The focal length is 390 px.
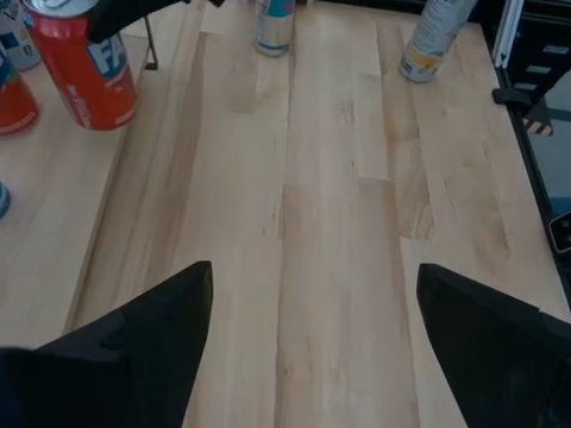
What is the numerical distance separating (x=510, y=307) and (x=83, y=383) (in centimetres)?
7.7

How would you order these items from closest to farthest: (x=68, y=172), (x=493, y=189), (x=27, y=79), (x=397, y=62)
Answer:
(x=68, y=172) → (x=27, y=79) → (x=493, y=189) → (x=397, y=62)

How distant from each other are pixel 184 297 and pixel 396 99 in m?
0.549

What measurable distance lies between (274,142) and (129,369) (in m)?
0.455

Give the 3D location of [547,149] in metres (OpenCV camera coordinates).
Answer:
(1.196, -0.296, 1.728)

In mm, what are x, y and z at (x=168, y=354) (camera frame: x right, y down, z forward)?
(-22, 27, 74)

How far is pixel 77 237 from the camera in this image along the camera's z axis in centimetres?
35.9

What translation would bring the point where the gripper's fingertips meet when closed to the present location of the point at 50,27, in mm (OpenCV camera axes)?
(-185, -158, 176)

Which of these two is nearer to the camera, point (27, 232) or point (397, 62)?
point (27, 232)

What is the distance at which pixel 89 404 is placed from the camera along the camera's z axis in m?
0.049

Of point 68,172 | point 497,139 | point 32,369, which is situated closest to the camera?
point 32,369

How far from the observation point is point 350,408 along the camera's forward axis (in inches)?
14.12

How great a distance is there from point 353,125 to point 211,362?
0.350 metres

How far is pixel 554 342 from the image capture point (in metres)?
0.063

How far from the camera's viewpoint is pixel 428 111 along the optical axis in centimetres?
56.0

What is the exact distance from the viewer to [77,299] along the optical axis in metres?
0.376

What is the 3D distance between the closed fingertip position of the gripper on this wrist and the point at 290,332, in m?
0.294

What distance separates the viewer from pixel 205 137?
0.489 m

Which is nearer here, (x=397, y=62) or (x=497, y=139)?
(x=497, y=139)

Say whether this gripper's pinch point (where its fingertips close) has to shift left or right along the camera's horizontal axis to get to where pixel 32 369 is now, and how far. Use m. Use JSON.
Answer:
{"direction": "left", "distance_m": 0.038}

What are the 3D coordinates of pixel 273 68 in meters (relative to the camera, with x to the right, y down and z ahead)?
(-0.018, -0.213, 0.563)

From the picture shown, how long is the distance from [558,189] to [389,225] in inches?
61.27

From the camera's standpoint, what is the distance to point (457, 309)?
0.087 m

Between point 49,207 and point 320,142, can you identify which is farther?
point 320,142

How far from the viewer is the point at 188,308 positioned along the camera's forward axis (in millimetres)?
84

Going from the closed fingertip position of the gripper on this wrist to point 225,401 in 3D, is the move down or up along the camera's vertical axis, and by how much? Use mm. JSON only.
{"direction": "down", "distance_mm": 151}

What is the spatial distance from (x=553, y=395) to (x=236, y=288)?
35.6 centimetres
